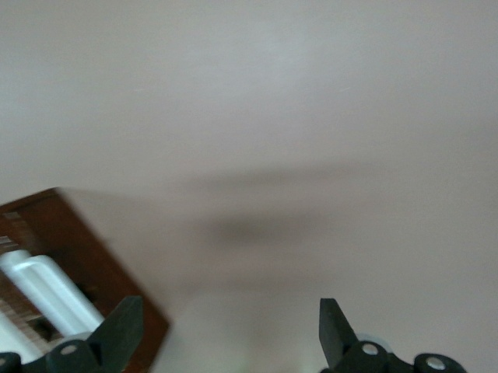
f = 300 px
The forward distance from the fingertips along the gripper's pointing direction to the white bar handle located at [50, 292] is 23.9 cm.
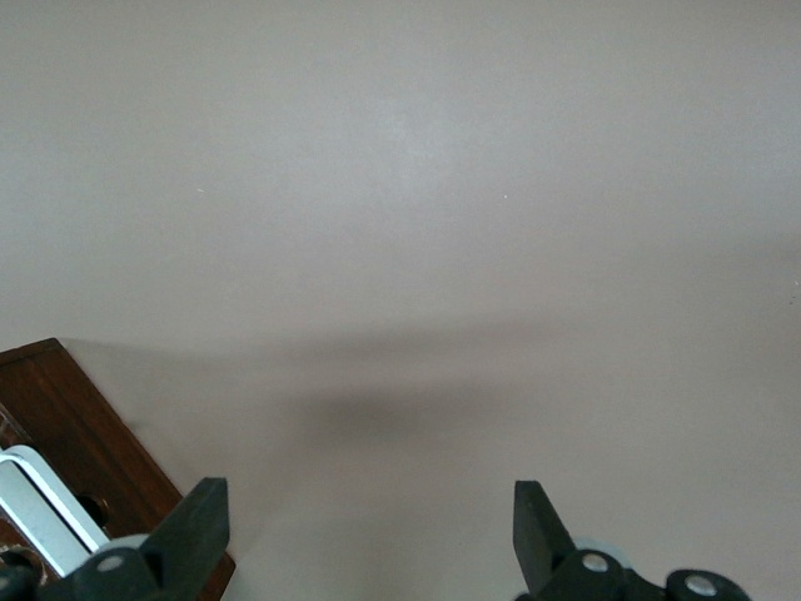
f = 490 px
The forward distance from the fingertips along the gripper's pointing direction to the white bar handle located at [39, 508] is 22.6 cm.
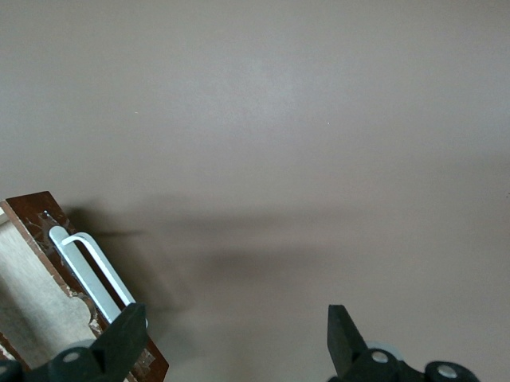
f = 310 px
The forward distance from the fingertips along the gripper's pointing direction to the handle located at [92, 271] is 25.0 cm.
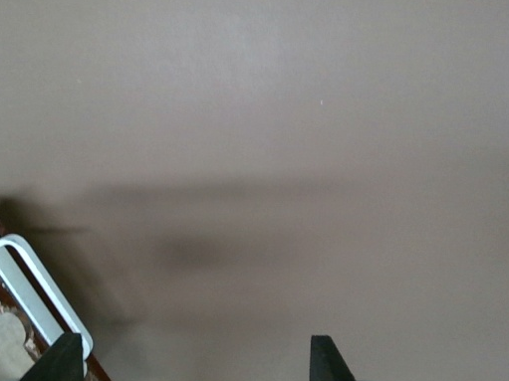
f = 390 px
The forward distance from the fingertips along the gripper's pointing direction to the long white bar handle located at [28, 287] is 26.7 cm.
